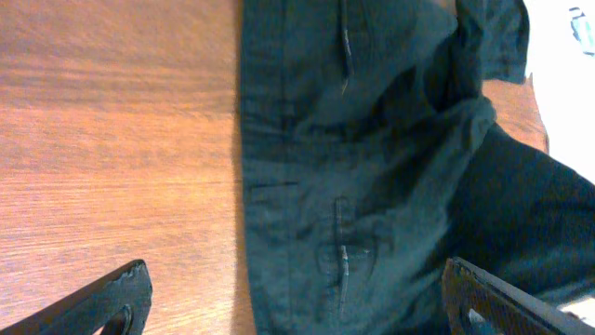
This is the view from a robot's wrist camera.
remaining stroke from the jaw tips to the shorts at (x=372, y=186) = 8.8 inches
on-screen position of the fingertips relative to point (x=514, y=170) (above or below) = below
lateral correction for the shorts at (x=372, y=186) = right
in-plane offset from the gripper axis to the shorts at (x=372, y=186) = right by 3.2 inches, down by 3.7 inches
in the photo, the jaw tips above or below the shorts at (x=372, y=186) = below
